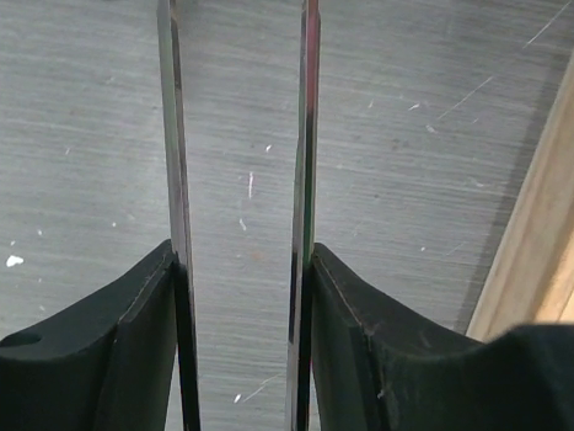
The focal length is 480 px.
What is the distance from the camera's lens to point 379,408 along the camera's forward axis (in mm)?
67

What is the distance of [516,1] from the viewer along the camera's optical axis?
0.261 metres

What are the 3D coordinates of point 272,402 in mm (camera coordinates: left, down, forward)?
(12, 139, 368)

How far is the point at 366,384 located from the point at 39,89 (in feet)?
0.791

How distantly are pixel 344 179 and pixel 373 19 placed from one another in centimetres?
9.2

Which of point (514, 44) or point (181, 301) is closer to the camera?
point (181, 301)

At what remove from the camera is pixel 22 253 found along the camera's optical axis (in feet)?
0.932

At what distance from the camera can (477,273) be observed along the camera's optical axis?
0.340 meters

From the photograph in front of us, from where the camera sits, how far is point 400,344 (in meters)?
0.072

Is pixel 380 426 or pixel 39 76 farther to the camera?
pixel 39 76

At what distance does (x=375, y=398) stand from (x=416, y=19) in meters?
0.237

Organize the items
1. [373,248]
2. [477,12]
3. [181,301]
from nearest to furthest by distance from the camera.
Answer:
[181,301] < [477,12] < [373,248]

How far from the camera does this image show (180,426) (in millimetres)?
367

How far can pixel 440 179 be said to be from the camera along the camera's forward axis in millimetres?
303

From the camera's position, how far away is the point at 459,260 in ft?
1.092

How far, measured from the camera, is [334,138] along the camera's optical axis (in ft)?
0.922

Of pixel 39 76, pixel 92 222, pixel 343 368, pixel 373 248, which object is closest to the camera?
pixel 343 368

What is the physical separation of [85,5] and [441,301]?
0.950 feet

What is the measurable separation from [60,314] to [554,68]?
0.294 meters

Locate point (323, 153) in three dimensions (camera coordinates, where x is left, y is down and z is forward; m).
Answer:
(-0.021, -0.036, 0.284)

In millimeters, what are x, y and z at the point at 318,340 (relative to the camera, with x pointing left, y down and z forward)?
(-7, 30, 117)

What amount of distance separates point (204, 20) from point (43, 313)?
21.1cm

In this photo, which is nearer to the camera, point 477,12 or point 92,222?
point 477,12
